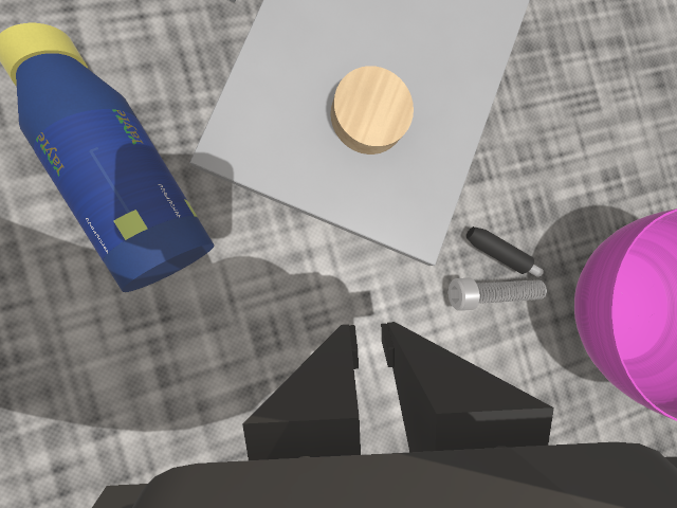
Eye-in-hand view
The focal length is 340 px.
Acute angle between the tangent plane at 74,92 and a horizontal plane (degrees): 24 degrees
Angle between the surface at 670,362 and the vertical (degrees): 43 degrees
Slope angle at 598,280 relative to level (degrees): 83 degrees
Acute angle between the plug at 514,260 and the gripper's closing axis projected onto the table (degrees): 31 degrees
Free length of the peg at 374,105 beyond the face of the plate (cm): 1.3 centimeters
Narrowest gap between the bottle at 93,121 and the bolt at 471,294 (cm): 13.3 centimeters
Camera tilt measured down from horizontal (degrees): 80 degrees
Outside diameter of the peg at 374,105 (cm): 4.4 centimeters
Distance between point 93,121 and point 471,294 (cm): 19.6 centimeters
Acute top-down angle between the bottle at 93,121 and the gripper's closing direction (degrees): 62 degrees
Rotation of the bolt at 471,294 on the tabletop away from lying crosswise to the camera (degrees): 3 degrees
